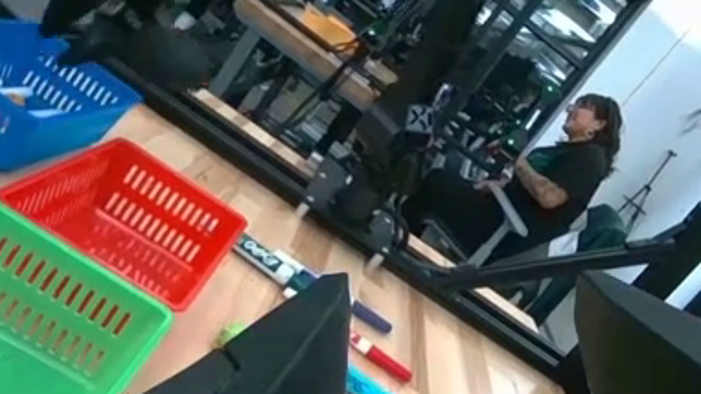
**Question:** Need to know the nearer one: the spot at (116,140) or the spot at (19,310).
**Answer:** the spot at (19,310)

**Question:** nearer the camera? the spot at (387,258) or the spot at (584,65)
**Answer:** the spot at (387,258)

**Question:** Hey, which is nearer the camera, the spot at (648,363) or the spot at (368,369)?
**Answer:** the spot at (648,363)

